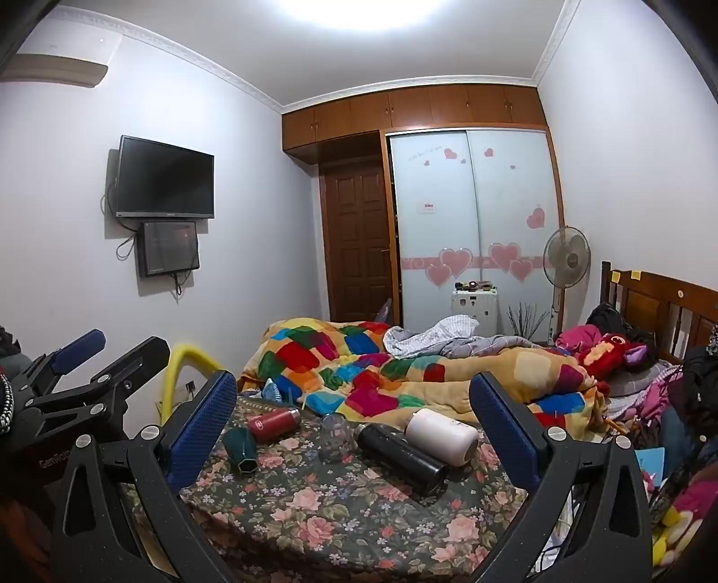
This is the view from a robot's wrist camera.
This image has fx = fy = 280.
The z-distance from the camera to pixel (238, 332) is 193.9 centimeters.
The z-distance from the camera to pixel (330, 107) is 225.3 centimeters.
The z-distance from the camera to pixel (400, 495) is 38.8 centimeters.
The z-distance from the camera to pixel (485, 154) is 193.0 centimeters.
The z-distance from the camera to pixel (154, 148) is 105.8 centimeters.
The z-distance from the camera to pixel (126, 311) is 105.9 centimeters.
